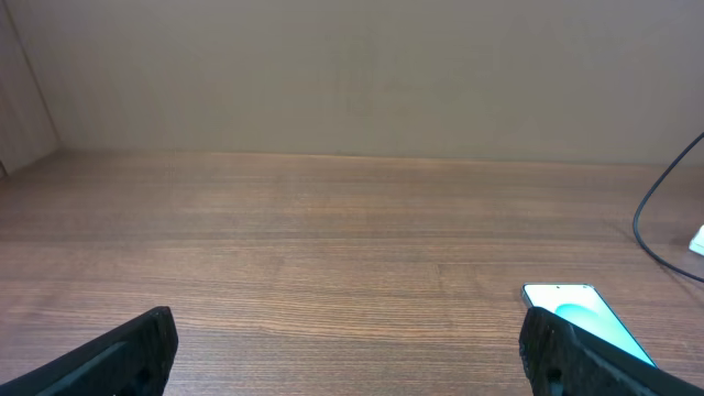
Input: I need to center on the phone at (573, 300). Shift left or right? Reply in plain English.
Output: Relative to the gripper, the phone at (573, 300) is on the right.
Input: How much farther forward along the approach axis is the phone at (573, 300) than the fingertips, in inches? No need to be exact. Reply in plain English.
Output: Along where the gripper points, the separation between its tips and the phone at (573, 300) is 7 in.
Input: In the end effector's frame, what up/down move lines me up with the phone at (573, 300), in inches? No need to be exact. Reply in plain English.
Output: The up/down move of the end effector in its own frame that lines it up with the phone at (573, 300) is 6 in down.
